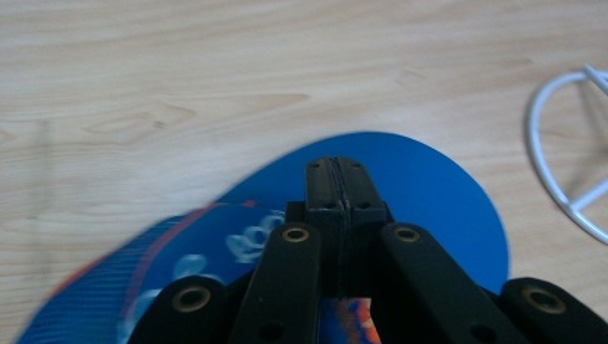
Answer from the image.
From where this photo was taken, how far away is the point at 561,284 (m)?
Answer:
0.181 metres
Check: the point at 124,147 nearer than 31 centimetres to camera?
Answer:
Yes
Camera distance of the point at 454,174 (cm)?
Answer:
19.5 centimetres
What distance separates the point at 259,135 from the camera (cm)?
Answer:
19.3 centimetres
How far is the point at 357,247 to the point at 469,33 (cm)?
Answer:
23.3 centimetres
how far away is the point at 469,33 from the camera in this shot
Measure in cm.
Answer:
24.4 centimetres
